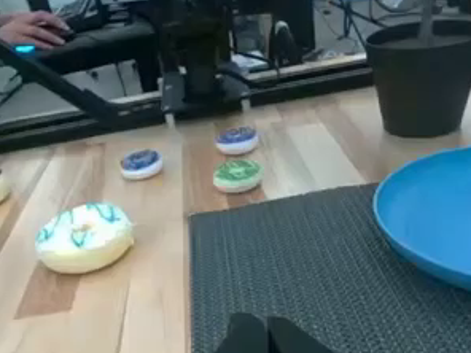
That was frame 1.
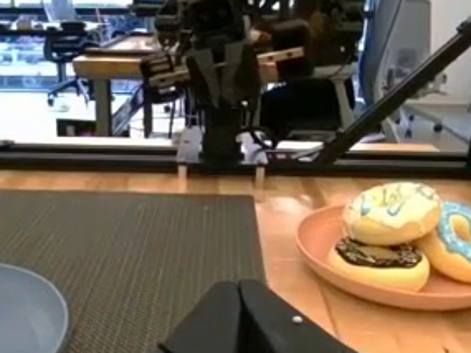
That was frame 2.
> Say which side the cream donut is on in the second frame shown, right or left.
right
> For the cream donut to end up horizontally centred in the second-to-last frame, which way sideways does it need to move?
right
